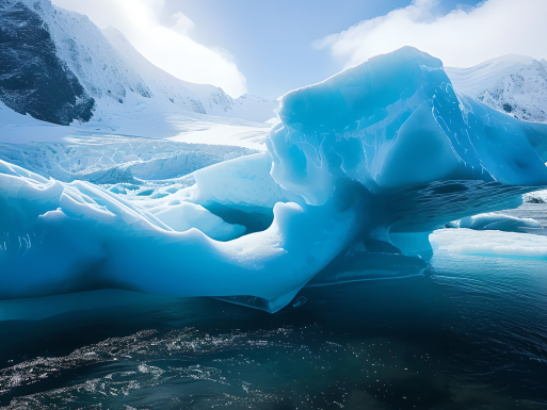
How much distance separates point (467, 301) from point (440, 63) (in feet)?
8.22

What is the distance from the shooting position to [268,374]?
2.09 m

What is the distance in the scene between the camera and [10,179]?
2655 millimetres

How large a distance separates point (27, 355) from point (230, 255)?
165 cm

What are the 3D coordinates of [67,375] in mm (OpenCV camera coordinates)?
(-1263, 1047, 1995)

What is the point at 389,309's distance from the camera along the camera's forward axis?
330 centimetres

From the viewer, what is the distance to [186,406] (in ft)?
5.77

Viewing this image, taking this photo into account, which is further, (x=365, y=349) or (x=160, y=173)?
(x=160, y=173)

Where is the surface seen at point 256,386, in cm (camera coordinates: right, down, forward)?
(-10, 106, 196)

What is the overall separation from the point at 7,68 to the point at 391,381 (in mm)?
43043

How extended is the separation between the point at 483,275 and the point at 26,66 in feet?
140

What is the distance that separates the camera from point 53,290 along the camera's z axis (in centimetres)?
270

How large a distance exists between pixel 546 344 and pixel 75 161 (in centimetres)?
1964

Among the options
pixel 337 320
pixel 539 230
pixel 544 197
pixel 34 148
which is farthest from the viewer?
pixel 544 197

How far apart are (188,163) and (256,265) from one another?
51.0ft

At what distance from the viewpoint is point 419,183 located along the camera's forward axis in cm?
343

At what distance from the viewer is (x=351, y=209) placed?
4.09 meters

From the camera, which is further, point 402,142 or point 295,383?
point 402,142

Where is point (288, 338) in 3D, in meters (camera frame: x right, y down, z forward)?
(0.11, 1.04, 2.62)

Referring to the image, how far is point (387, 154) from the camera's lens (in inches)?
131

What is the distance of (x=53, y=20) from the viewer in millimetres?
36451

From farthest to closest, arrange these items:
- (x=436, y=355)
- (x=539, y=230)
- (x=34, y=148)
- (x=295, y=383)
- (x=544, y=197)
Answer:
(x=544, y=197)
(x=34, y=148)
(x=539, y=230)
(x=436, y=355)
(x=295, y=383)

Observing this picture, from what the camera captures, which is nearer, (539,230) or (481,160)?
(481,160)
